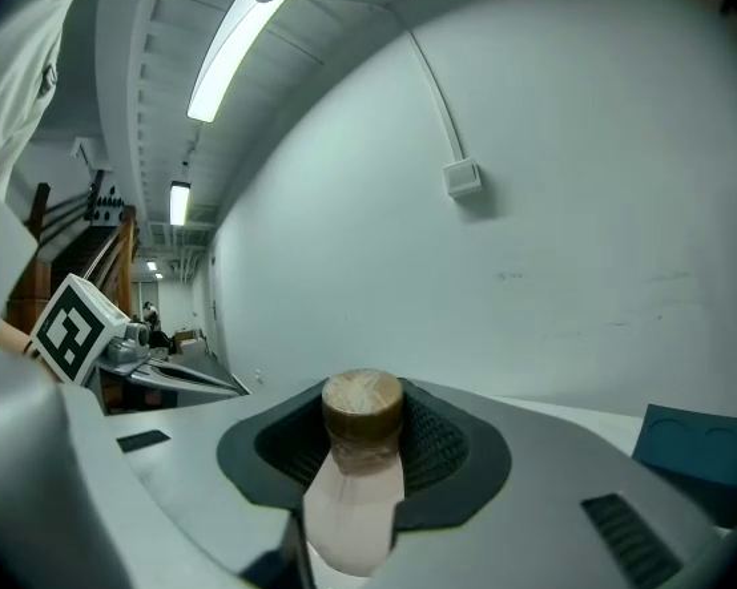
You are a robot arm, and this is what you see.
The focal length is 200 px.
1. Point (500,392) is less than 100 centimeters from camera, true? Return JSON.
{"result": true}
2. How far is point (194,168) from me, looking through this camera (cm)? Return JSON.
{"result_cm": 170}
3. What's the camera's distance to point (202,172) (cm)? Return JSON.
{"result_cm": 183}
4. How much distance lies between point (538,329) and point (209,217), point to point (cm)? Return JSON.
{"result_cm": 447}
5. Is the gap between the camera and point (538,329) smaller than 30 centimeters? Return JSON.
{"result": false}
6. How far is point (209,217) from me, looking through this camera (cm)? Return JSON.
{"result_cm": 298}
